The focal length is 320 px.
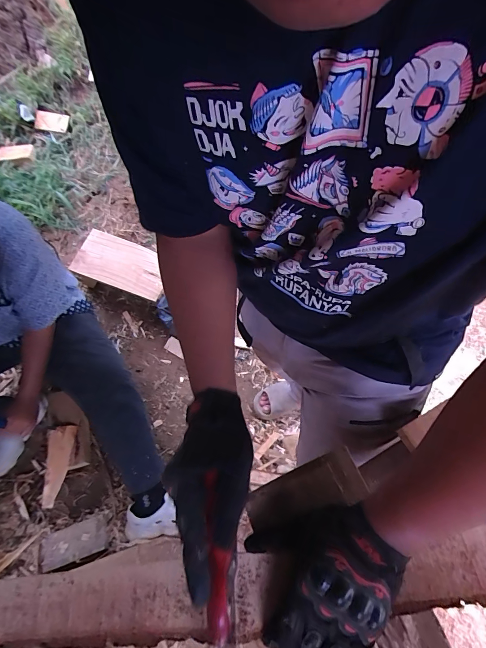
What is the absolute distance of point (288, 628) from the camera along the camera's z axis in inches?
12.10

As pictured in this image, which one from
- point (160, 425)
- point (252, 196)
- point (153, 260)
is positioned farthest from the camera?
point (153, 260)

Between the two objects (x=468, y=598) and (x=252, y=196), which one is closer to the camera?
(x=252, y=196)

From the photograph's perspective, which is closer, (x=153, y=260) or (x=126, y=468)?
(x=126, y=468)

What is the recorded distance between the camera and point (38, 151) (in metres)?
1.43

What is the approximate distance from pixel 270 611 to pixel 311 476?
0.474 feet

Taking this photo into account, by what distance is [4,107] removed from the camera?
144.4 centimetres

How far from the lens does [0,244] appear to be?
0.73 meters

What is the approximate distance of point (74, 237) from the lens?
52.71 inches

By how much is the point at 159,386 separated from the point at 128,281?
40.8cm

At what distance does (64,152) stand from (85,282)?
635 millimetres

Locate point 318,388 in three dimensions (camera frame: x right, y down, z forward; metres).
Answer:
(0.127, 0.110, 0.551)

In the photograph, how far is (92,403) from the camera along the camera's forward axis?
0.99m

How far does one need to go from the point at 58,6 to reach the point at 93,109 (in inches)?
20.17

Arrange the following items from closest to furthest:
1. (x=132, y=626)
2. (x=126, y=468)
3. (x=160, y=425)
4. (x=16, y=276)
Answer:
(x=132, y=626), (x=16, y=276), (x=126, y=468), (x=160, y=425)

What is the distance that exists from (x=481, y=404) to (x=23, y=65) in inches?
83.51

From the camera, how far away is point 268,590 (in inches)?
13.51

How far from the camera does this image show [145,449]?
0.97 m

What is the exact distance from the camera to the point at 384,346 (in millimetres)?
430

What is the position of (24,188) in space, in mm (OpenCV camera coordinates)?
(-907, -564, 1349)

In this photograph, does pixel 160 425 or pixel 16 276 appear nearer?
pixel 16 276

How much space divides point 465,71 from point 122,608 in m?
0.53

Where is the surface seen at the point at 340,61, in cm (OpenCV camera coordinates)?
(4.7, -12.5, 15.5)
